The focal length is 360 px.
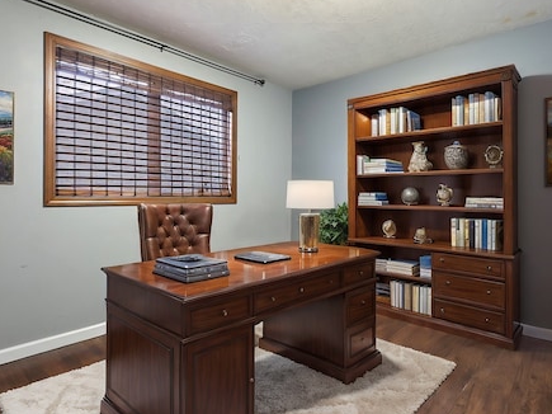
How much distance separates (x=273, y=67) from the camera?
3.92 metres

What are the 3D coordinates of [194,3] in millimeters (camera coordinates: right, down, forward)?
(-587, -1486, 2620)

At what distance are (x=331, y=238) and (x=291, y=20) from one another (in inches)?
84.2

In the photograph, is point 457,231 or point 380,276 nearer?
point 457,231

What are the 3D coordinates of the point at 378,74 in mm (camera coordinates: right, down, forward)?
(1123, -1447, 3859)

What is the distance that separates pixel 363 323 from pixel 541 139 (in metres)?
2.08

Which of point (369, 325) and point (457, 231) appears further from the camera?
point (457, 231)

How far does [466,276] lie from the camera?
2.88 meters

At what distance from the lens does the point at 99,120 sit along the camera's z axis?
2963 millimetres

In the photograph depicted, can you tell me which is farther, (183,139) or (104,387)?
(183,139)

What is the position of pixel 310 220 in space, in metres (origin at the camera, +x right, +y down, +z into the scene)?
(0.23, 0.08, 2.40)

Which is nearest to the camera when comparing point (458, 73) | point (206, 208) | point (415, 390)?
point (415, 390)

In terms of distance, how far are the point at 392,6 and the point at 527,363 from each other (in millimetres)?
2690

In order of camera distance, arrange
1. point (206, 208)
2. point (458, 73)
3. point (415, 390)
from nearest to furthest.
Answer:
1. point (415, 390)
2. point (206, 208)
3. point (458, 73)

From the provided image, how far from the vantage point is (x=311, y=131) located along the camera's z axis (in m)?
4.48

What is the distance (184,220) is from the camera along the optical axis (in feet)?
8.39

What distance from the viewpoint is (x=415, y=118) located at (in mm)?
3365

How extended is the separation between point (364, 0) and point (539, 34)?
1.52 metres

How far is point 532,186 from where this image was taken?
2876mm

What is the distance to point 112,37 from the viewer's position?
9.77ft

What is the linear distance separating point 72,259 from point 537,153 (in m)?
3.75

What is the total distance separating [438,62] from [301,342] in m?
2.83

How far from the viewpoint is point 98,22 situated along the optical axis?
287cm
